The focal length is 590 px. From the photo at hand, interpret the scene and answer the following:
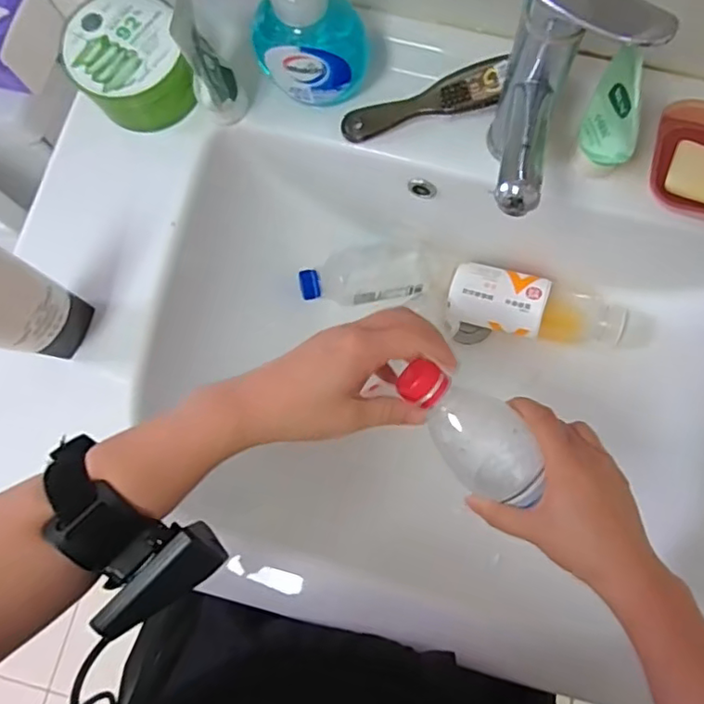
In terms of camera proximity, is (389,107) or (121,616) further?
(389,107)

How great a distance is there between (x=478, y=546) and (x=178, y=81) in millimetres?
482

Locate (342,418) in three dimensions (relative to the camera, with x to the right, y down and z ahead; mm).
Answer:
(-4, 39, 347)

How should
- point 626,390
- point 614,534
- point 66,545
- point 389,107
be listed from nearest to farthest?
point 66,545
point 614,534
point 389,107
point 626,390

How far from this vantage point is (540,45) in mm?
385

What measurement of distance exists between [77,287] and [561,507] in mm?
434

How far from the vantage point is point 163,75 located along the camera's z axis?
1.666ft

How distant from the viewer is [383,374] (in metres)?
0.41

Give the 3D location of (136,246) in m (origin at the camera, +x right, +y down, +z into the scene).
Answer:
(-0.187, -0.093, 0.539)

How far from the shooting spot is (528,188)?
0.36 metres

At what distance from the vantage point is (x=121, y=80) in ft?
1.67

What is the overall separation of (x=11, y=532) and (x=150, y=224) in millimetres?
296

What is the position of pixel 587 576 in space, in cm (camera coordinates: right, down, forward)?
(14.7, 14.0, 35.6)

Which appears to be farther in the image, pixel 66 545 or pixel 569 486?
pixel 569 486

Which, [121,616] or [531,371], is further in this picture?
[531,371]

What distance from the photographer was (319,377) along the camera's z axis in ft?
1.11

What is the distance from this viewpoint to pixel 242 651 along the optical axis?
1.387 ft

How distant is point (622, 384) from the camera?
60.7cm

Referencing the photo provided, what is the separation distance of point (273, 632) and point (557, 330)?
1.391 ft

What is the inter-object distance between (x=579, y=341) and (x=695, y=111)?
0.844ft

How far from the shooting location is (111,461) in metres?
0.32

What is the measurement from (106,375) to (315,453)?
237mm

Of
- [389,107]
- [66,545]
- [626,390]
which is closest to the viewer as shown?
[66,545]
